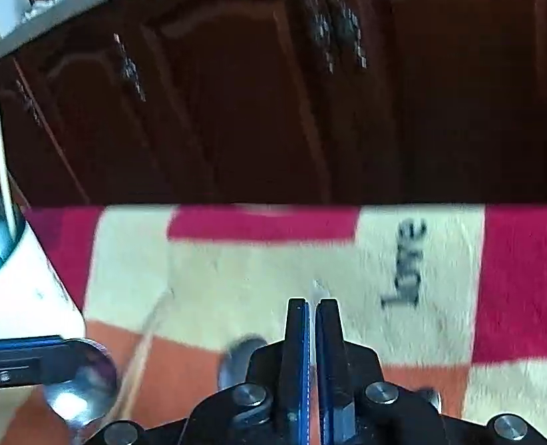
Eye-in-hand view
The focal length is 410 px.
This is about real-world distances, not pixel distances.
Input: How far off is pixel (x=261, y=85) from pixel (x=469, y=434)? Tell me briefly.
Output: About 0.673 m apart.
Input: How far away from the viewer does pixel (x=458, y=146) sit? Tell me briefly.
Output: It's 0.619 m away.
Input: Estimate depth: pixel (x=484, y=107). Tell me briefly.
Output: Approximately 0.557 m.
Input: Determine the distance from pixel (x=58, y=195) to pixel (x=507, y=201). Tell me briefly.
Output: It's about 1.207 m.
Input: From the camera, how far is pixel (x=507, y=201)? Tell me briefly.
Output: I'd say 0.647 m.
Input: Find the distance between pixel (x=536, y=224) and the camera. Tell me briefly.
Output: 0.220 m.
Input: Check whether the distance from the camera to pixel (x=261, y=85) exceeds 0.5 m. True or false?
Output: true
